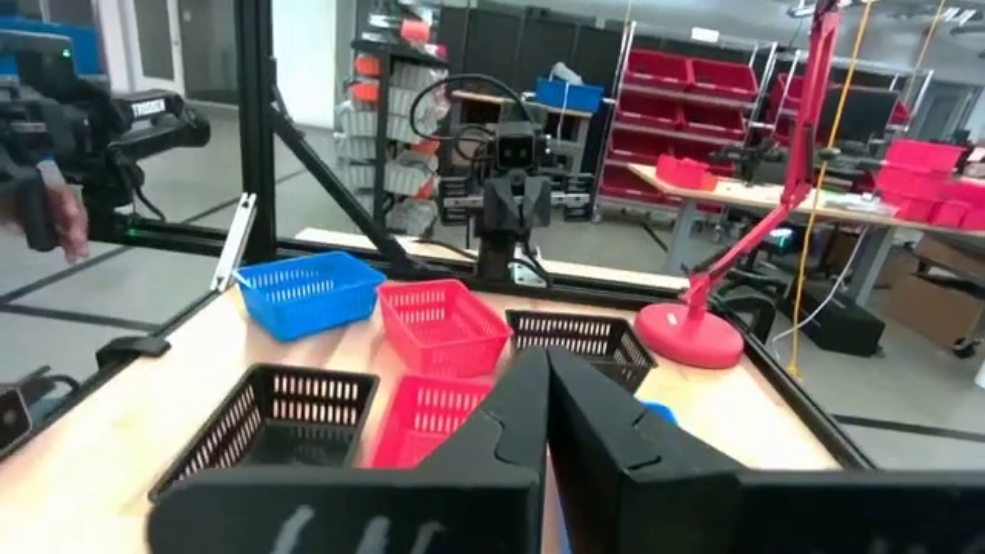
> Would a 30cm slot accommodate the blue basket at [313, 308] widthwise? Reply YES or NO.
YES
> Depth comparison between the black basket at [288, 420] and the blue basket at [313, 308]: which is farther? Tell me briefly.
Looks like the blue basket.
